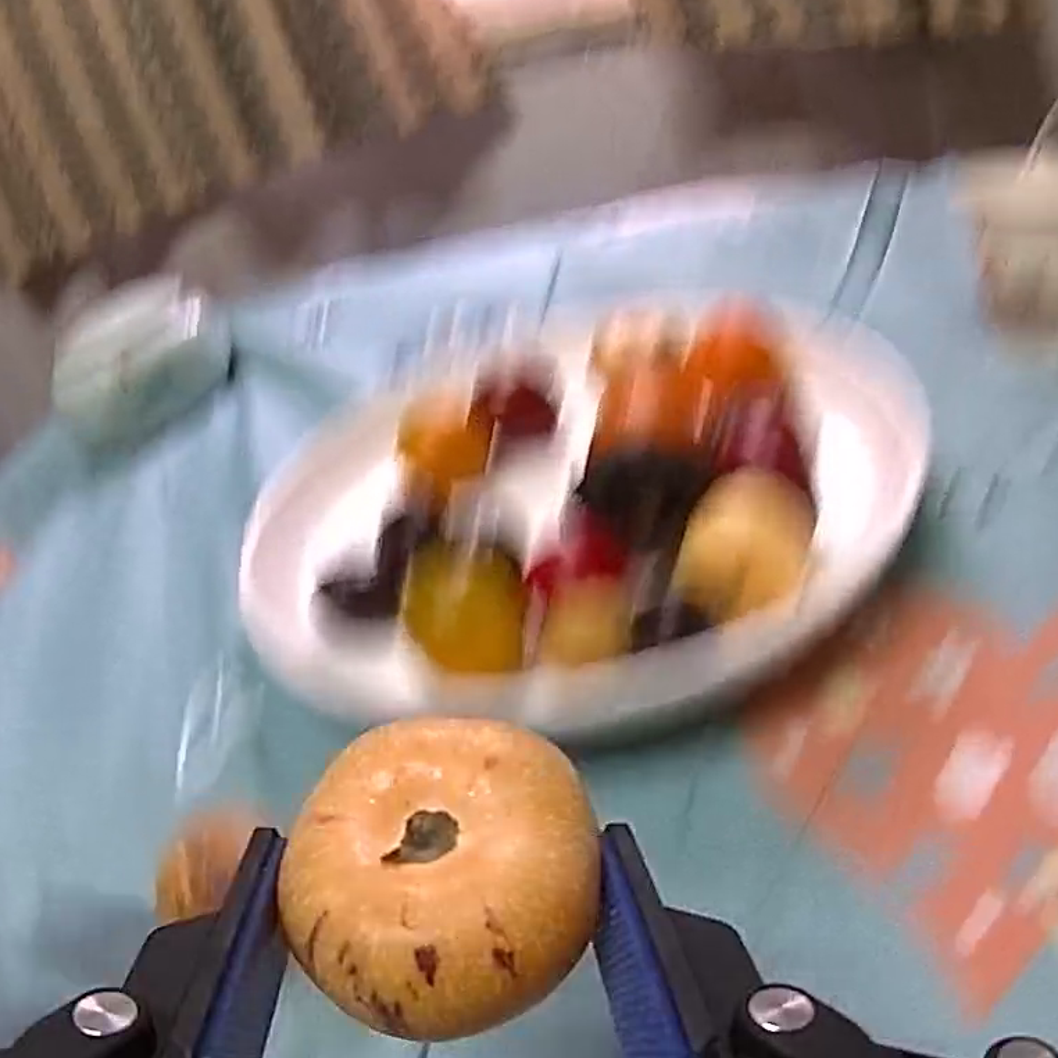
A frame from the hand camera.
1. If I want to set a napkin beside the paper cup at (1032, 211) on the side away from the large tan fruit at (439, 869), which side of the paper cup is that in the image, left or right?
right
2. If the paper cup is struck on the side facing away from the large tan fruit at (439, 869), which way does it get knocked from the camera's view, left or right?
left
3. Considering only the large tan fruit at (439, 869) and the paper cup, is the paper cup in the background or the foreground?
the background
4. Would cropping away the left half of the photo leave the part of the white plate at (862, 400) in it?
yes
